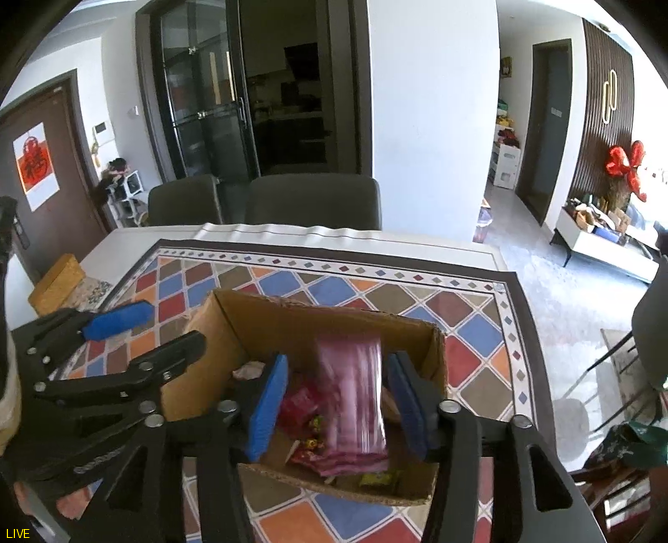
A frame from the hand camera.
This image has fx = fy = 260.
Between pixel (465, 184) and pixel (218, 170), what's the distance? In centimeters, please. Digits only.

155.1

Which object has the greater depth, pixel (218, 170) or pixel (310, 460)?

pixel (218, 170)

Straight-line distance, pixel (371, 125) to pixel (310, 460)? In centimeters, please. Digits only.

125.3

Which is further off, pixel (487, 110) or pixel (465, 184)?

pixel (465, 184)

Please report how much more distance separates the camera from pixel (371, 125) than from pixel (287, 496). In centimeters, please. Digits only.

81.5

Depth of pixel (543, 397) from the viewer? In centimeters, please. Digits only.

26.3

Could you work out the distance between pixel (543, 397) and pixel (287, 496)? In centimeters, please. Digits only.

37.2

